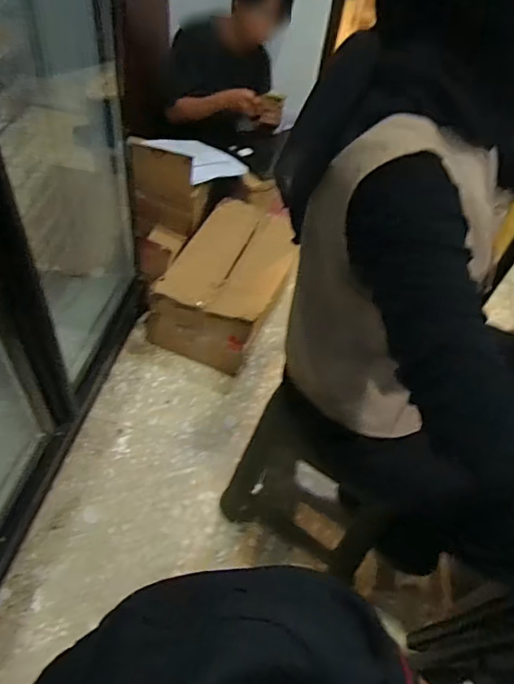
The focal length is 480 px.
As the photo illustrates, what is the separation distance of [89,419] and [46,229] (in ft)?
1.61

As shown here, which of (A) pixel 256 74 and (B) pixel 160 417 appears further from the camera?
(A) pixel 256 74

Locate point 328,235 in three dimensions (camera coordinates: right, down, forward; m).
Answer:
(0.076, -0.113, 0.520)

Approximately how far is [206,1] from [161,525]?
6.770ft

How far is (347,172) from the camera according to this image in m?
0.45

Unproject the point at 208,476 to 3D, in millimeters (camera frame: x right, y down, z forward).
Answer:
(-124, 344, 1218)

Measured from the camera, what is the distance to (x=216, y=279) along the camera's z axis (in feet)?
4.41

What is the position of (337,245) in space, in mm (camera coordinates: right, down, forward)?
(84, -100, 508)

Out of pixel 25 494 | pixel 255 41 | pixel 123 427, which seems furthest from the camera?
pixel 255 41

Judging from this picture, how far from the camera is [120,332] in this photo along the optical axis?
1339 mm

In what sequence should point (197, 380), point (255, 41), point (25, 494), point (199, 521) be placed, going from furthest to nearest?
point (255, 41)
point (197, 380)
point (199, 521)
point (25, 494)

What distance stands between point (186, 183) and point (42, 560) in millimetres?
1042

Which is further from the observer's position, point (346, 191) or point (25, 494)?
point (25, 494)

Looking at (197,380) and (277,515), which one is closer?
(277,515)

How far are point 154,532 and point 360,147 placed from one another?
0.99 metres

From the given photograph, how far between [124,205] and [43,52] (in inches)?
13.88

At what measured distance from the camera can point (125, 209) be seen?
1190 mm

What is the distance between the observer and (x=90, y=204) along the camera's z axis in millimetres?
1243

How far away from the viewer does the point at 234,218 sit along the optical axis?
4.987 ft

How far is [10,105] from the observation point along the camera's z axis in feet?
3.08

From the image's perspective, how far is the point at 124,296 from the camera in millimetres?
1318

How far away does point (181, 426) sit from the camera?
50.80 inches

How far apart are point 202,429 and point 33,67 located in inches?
36.16
